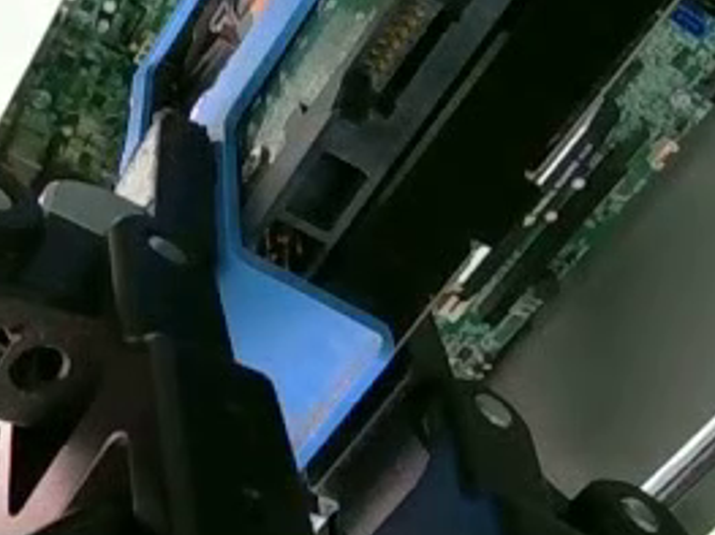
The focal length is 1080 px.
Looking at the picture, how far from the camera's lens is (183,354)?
0.096 meters

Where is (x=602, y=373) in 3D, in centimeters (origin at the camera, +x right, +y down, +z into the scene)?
(9.3, 4.1, 43.2)

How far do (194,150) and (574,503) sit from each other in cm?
6.8

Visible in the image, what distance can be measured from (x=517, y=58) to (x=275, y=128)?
0.035 metres

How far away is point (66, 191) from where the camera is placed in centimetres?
12.5

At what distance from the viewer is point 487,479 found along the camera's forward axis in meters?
0.119

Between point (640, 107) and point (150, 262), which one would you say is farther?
point (640, 107)

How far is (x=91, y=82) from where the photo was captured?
1.393ft

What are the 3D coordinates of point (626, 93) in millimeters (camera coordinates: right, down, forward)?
(107, -70, 458)

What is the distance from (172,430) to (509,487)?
0.046m

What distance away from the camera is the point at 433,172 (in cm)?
13.3

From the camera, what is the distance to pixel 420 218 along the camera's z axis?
0.136 metres

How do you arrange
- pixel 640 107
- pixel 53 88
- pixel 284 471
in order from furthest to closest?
1. pixel 640 107
2. pixel 53 88
3. pixel 284 471

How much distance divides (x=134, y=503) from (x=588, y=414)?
355 millimetres

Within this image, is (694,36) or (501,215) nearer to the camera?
(501,215)

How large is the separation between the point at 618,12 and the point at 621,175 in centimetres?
35.5

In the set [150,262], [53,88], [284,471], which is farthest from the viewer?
[53,88]

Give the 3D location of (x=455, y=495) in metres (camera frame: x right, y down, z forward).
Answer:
(0.010, 0.025, 0.118)

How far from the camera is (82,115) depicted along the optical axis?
43.1 cm

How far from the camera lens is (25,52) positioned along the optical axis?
0.274 metres

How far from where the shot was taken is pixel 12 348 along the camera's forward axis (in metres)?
0.105

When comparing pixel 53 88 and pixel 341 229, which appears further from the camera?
pixel 53 88

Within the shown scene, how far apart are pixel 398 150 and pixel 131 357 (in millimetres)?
48
